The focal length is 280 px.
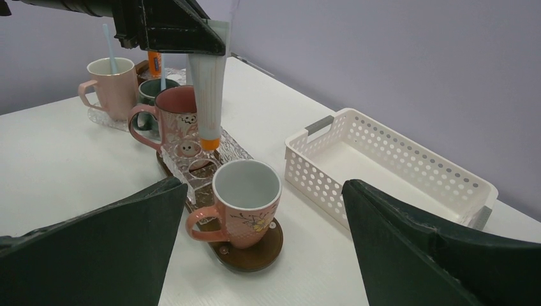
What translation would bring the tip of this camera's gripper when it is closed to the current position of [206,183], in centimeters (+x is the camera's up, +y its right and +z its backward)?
(-2.2, -7.5, -19.4)

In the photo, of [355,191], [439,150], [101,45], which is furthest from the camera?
[101,45]

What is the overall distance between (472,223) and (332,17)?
0.518 meters

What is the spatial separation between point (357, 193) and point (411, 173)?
18.25 inches

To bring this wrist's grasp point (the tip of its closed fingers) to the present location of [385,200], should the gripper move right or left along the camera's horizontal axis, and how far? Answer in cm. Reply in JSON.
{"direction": "right", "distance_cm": 4.8}

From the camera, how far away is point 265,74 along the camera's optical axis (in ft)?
2.775

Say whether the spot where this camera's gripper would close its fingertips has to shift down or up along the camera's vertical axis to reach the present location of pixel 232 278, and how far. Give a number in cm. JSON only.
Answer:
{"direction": "down", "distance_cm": 15.0}

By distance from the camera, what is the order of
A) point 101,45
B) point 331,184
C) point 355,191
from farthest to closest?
point 101,45
point 331,184
point 355,191

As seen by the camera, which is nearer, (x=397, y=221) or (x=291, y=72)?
(x=397, y=221)

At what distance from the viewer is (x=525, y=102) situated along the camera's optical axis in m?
0.467

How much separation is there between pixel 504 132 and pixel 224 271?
55.2 cm

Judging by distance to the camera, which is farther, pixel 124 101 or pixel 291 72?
pixel 291 72

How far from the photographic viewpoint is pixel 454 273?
64 mm

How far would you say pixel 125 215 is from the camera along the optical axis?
0.298 feet

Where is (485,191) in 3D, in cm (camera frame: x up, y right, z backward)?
(-6.5, 35.6, -44.5)

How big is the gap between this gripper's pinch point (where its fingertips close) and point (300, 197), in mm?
343

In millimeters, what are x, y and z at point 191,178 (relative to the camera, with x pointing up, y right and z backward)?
(-34, -98, -350)

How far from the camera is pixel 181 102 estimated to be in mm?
451

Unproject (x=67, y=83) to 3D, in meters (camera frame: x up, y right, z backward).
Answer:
(0.165, -0.488, -0.660)

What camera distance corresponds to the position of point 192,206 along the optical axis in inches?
15.50

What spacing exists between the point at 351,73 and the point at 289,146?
334 mm

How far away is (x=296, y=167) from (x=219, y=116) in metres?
0.170

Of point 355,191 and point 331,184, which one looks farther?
point 331,184

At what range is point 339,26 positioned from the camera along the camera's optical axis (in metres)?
0.650

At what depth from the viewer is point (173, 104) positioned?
0.437 m

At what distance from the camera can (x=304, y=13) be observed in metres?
0.701

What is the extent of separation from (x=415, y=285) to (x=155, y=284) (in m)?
0.097
